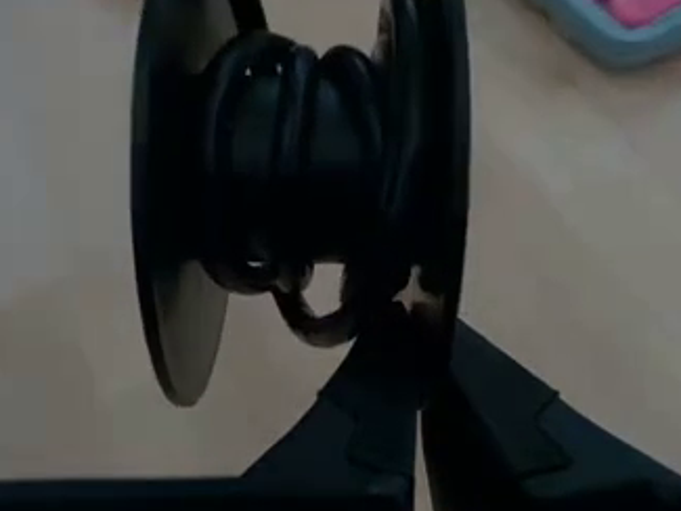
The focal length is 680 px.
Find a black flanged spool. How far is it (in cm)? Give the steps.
Position in the image: (302, 151)
Edge pixels: (133, 161), (468, 161)
Span in the image = 468 - 133 = 335 px
Real span ≈ 4.5 cm
Depth = focal length · real span / span in the image = 680 · 4.5 / 335 = 9.1 cm
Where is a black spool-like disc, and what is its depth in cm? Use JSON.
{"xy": [177, 313], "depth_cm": 10.1}
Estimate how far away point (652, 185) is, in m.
0.254
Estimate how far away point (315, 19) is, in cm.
31.8
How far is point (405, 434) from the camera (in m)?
0.066
